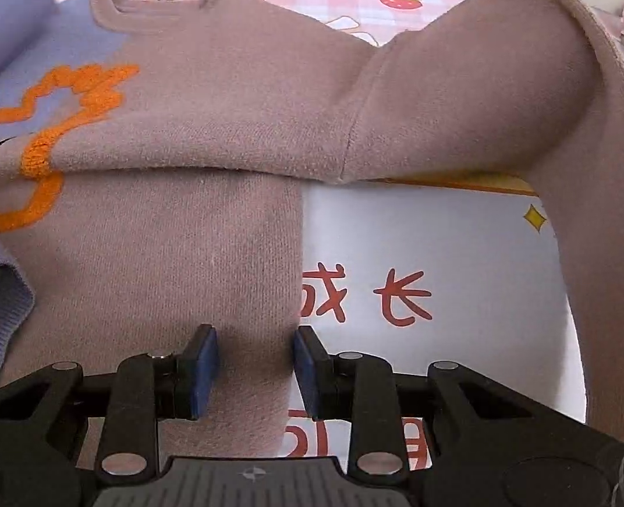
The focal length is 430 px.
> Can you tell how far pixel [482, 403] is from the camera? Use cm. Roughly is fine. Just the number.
8
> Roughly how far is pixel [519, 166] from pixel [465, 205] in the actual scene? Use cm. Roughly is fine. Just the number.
4
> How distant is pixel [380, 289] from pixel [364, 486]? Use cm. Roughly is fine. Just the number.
14
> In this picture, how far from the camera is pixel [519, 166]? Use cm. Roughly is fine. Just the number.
19
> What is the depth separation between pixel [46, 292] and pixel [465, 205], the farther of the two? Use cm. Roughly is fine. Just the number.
6
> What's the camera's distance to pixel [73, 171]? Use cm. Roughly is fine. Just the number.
18
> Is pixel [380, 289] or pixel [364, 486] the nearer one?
pixel [364, 486]
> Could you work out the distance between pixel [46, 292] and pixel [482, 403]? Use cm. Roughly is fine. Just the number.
16
